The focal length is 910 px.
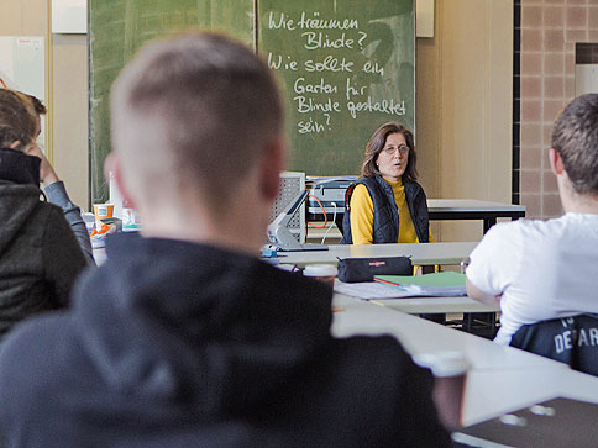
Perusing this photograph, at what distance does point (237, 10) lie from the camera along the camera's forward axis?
6.04 meters

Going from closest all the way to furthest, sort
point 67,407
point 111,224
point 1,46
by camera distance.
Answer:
point 67,407 < point 111,224 < point 1,46

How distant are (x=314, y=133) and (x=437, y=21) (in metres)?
1.19

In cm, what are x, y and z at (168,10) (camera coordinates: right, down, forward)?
(-85, -140, 601)

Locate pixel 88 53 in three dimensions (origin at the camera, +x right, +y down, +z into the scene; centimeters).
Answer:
(-136, -110, 599)

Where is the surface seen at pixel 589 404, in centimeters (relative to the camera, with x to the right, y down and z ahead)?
(40, 25, 122)

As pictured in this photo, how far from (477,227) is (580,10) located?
5.66 ft

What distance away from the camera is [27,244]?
1884mm

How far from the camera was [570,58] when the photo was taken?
641 cm

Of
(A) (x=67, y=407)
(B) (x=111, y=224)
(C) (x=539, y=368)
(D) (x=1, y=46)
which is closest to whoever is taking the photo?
(A) (x=67, y=407)

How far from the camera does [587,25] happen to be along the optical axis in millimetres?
6433

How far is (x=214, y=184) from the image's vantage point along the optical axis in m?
0.73

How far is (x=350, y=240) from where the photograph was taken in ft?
14.7

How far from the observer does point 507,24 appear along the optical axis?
636 centimetres

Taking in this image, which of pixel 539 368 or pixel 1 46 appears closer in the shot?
pixel 539 368

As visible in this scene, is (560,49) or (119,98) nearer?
(119,98)

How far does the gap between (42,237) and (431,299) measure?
1.11m

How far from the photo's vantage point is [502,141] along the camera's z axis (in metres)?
6.39

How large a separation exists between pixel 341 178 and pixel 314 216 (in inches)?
14.4

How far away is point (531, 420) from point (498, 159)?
5.41 metres

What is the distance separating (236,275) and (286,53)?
18.1 ft

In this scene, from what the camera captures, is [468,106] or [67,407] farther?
[468,106]

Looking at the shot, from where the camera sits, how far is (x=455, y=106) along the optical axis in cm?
638
